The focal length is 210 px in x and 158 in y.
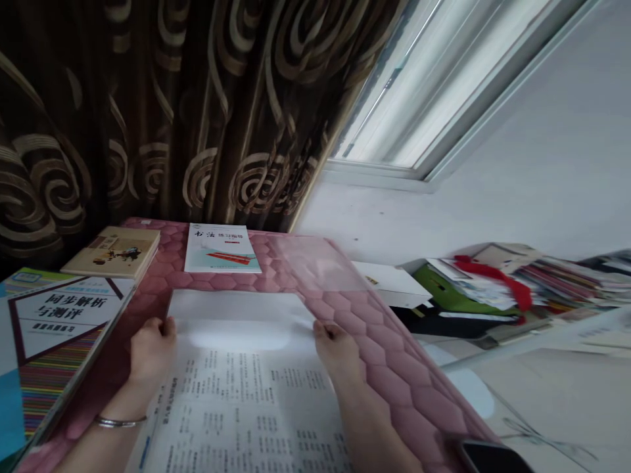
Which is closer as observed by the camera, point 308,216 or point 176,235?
point 176,235

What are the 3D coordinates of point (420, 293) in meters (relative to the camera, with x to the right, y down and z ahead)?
(0.428, 0.349, 1.254)

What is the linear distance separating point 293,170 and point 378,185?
0.445m

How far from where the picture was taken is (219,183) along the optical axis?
67.9 centimetres

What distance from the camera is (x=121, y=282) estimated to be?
276mm

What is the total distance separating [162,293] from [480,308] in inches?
59.97

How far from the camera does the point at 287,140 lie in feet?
1.894

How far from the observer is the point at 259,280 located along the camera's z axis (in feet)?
1.771

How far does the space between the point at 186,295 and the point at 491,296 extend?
4.904 ft

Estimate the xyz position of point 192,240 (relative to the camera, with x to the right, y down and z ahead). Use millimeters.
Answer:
(-368, 19, 577)

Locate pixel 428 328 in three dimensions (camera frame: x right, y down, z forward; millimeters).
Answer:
(593, 723, 1630)

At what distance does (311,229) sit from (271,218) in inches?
13.11

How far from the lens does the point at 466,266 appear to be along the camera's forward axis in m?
1.558

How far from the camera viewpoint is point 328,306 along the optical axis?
554 millimetres

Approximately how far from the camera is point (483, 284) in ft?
4.847

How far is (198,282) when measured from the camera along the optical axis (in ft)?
1.475

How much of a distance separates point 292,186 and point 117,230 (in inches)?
22.75

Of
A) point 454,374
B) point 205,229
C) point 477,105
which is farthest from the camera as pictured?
point 454,374

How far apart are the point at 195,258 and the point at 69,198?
0.353 m

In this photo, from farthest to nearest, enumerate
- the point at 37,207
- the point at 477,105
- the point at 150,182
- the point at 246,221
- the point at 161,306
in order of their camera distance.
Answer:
1. the point at 477,105
2. the point at 246,221
3. the point at 150,182
4. the point at 161,306
5. the point at 37,207

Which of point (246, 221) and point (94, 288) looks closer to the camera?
point (94, 288)

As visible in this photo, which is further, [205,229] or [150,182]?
[205,229]

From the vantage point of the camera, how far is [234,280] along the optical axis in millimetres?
504
